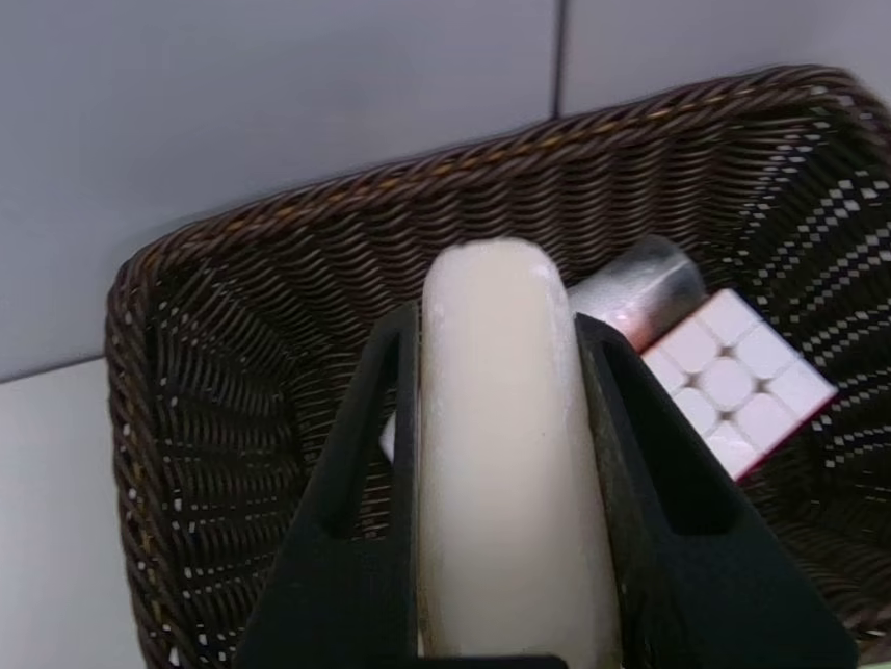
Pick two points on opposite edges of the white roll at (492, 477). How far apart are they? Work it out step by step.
Physical size ~ 2.6 cm
Edge pixels: (420, 482), (596, 472)
Apparent size = sqrt((596 - 420)**2 + (482 - 472)**2) = 176 px
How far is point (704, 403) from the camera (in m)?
0.253
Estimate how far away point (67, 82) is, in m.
0.198
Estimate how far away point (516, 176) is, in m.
0.261
